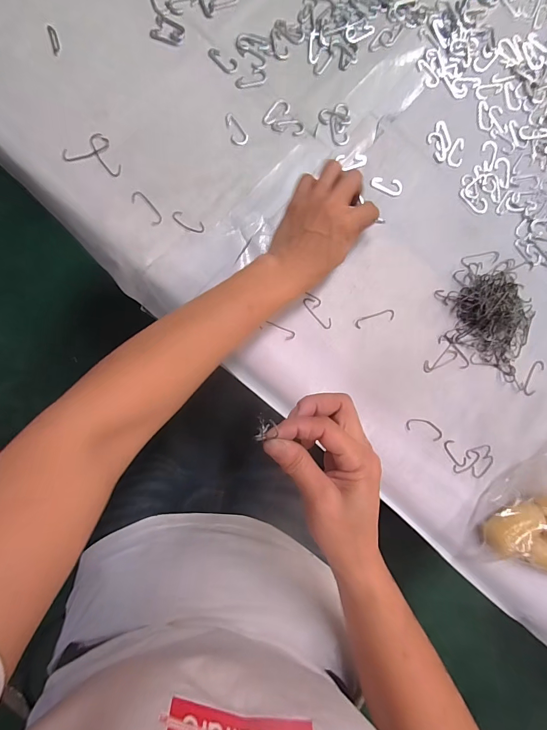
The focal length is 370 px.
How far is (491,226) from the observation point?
16.71 inches

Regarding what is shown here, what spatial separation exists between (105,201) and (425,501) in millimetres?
464

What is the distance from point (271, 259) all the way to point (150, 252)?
0.14 m

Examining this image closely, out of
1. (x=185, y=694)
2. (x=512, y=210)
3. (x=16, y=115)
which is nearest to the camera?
(x=185, y=694)

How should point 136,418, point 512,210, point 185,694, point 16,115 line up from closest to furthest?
point 185,694 < point 136,418 < point 16,115 < point 512,210

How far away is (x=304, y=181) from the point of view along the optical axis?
0.35 meters

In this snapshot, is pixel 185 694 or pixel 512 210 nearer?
pixel 185 694

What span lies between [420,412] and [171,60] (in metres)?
0.47

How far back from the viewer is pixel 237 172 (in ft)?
1.34

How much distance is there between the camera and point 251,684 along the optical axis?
0.22 metres

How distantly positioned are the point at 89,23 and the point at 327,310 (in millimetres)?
400

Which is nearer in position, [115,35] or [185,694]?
[185,694]

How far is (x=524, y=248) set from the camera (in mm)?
424

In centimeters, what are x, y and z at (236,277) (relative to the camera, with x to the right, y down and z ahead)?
(-3.2, -7.6, 32.0)

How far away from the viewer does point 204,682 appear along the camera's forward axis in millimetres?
208

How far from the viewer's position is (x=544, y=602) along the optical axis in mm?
392

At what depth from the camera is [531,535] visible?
1.195ft

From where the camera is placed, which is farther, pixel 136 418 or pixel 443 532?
pixel 443 532

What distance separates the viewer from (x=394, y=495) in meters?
0.39

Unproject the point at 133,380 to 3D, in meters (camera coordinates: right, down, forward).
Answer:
(-0.097, 0.010, 0.256)

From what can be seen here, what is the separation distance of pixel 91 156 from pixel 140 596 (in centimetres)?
43.6

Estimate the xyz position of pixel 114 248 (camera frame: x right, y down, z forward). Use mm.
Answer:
(-170, -124, 394)

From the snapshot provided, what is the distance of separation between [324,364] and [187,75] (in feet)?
1.16
